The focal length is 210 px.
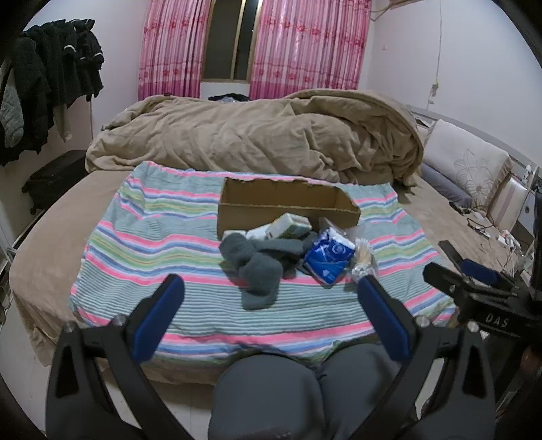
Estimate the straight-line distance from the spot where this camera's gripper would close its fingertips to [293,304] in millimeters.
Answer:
164

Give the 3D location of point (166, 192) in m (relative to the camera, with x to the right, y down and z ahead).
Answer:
(-0.250, -0.066, 0.460)

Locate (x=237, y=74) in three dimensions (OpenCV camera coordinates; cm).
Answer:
(-44.3, -202.6, 238.2)

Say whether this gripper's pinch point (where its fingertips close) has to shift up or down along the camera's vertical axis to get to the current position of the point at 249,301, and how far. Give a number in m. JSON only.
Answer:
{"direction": "down", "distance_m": 0.073}

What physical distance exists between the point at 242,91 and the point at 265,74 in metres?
0.405

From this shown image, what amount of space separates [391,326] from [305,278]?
0.240 m

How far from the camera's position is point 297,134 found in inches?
22.69

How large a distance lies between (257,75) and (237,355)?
2.956 meters

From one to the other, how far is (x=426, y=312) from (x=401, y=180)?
0.689 metres

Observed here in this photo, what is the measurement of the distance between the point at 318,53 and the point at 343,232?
9.837 ft

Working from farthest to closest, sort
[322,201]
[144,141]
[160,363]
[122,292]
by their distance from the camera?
[144,141]
[322,201]
[122,292]
[160,363]

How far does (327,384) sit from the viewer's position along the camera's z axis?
0.632ft

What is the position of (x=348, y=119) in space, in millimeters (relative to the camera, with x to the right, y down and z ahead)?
(263, -330, 598)

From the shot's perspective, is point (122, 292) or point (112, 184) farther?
point (112, 184)

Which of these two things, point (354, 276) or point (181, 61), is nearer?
point (354, 276)

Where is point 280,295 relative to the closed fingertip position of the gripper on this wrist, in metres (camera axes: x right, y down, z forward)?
(0.015, 0.071, 0.143)

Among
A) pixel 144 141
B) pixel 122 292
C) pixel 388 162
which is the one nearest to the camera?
pixel 122 292

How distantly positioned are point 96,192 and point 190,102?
592mm

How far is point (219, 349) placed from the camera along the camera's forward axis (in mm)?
222

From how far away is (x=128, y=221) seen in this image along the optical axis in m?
0.358

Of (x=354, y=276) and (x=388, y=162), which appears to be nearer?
(x=354, y=276)

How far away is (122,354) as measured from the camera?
0.048 m

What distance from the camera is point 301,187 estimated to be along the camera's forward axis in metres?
0.454

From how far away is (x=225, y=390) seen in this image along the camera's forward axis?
17.7 centimetres

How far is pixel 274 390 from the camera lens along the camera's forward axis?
0.176m

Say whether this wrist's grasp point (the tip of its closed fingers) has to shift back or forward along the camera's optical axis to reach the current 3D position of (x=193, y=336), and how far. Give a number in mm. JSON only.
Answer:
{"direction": "forward", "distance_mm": 88}

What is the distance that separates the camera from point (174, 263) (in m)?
0.293
